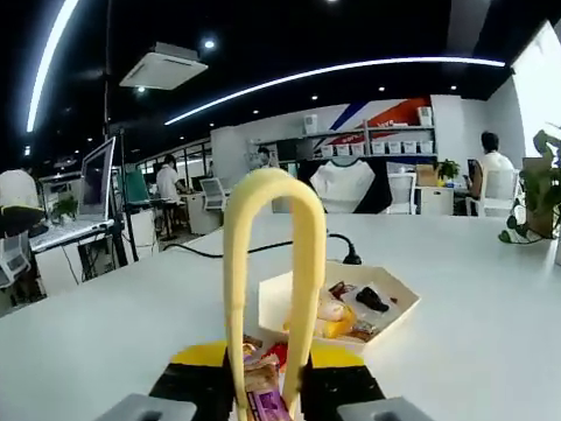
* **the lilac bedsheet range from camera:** lilac bedsheet not visible
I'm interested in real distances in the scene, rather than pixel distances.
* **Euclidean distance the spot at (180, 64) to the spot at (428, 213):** 340 cm
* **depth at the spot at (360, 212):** 106 cm
